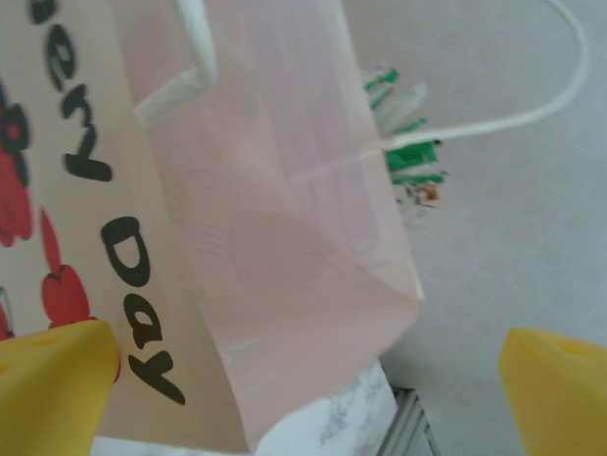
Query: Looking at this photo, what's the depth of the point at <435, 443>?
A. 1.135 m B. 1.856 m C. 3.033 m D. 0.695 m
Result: D
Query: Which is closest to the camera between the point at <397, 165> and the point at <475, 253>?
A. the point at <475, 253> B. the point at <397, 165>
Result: B
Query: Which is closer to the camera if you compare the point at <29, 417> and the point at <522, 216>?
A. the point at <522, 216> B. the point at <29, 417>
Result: B
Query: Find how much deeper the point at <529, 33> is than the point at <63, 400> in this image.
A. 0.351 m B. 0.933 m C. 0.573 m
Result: A
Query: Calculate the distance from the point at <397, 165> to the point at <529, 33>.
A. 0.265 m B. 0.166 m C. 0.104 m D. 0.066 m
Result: A
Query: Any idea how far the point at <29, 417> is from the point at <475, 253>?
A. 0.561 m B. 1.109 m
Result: A
